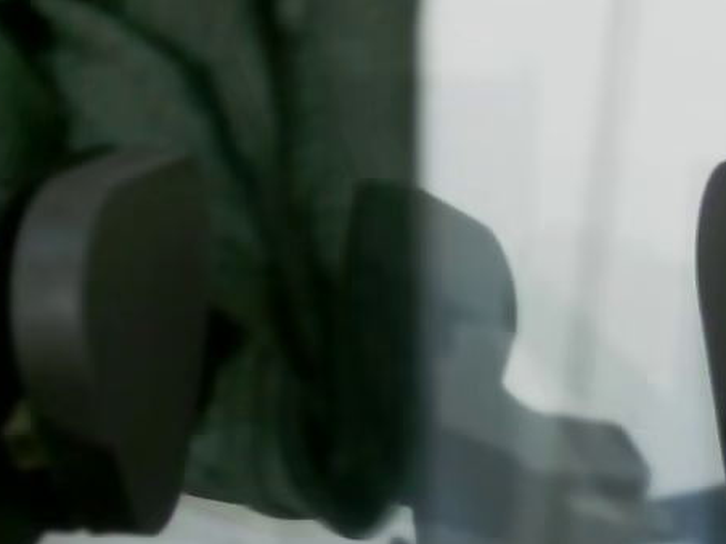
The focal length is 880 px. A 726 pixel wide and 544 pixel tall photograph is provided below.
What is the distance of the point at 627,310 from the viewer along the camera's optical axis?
0.458 ft

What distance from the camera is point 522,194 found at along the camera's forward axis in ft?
0.484

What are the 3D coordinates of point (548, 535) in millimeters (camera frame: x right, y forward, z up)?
(34, 158, -49)

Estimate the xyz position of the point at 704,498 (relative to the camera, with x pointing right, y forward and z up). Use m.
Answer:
(0.055, 0.137, -0.037)

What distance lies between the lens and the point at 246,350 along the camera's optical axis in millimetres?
170

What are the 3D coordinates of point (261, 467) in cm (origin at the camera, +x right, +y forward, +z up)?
(-1.9, 17.4, -3.8)

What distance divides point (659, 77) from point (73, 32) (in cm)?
12.3

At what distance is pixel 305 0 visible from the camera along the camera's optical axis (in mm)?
163

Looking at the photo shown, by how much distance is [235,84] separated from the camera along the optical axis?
0.169 meters

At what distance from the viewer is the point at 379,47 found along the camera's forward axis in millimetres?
156

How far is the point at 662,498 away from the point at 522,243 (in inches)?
1.92

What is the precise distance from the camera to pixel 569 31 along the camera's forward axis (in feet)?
0.448

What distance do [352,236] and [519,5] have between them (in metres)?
0.052

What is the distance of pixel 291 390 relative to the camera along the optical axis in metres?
0.168

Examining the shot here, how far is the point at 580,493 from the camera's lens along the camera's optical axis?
0.152 m

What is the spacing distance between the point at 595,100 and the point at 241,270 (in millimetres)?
72

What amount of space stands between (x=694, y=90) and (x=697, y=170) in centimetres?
1.2
